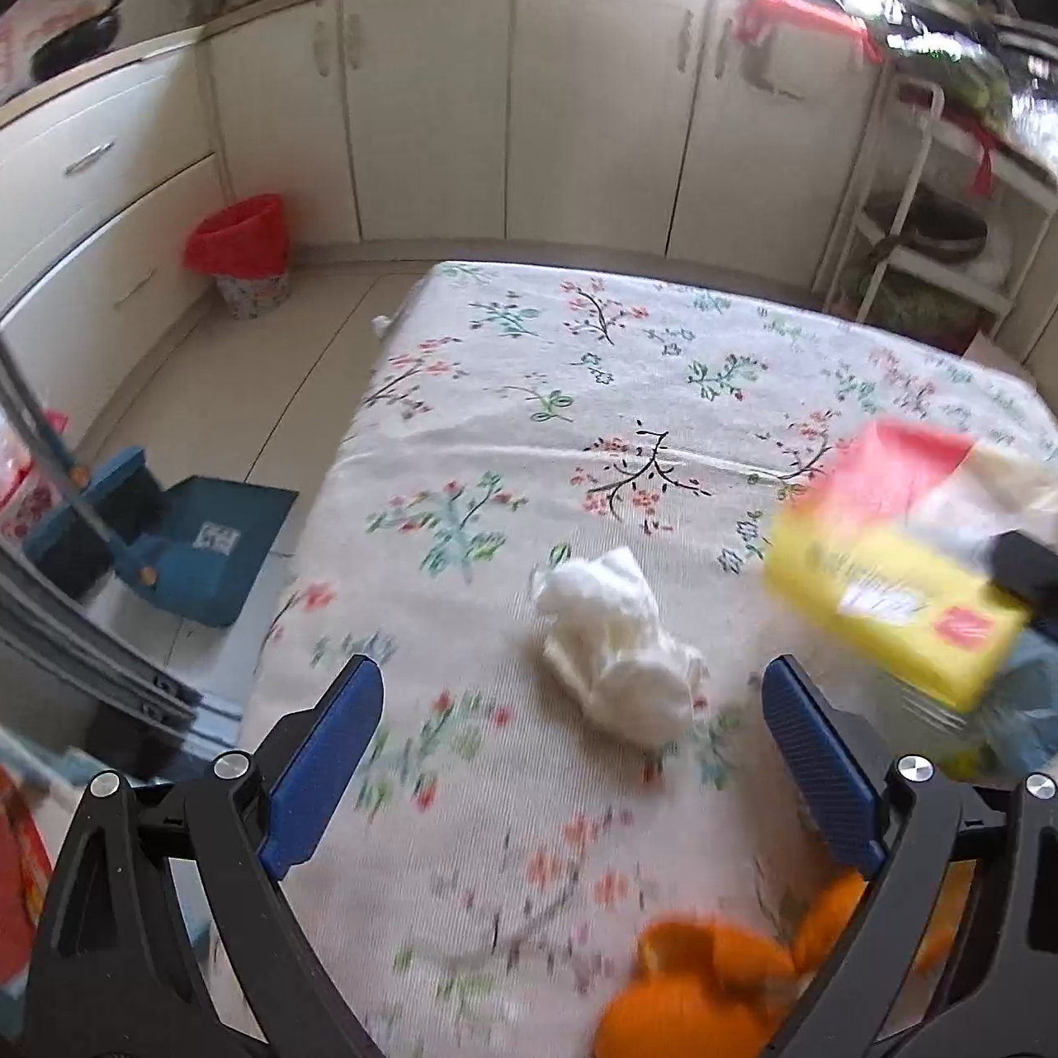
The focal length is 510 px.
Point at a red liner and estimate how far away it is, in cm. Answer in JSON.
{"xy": [239, 250], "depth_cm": 82.2}
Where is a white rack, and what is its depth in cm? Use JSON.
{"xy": [950, 271], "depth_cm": 68.5}
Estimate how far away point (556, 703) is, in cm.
14.7
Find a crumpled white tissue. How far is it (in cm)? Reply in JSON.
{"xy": [615, 646], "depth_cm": 14.4}
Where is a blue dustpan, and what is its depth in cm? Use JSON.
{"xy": [194, 547], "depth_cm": 56.0}
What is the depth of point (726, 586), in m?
0.18
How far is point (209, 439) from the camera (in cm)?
75.6
